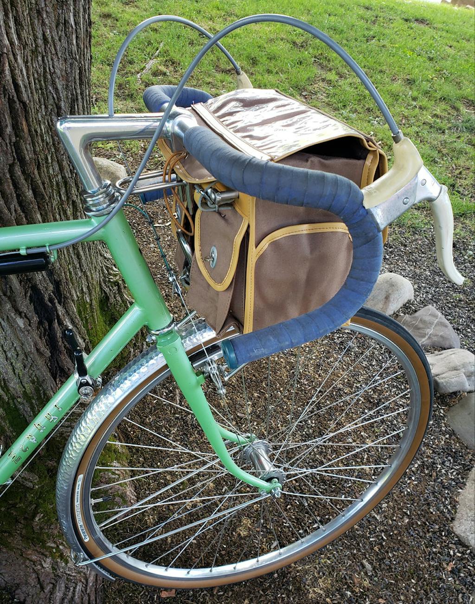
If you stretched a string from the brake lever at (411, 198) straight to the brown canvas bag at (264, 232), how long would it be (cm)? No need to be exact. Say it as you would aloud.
seventeen centimetres

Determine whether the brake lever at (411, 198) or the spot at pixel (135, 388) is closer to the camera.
the brake lever at (411, 198)

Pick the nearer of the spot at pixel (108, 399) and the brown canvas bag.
the brown canvas bag

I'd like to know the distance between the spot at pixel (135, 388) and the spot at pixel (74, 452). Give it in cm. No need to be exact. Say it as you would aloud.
thirteen centimetres

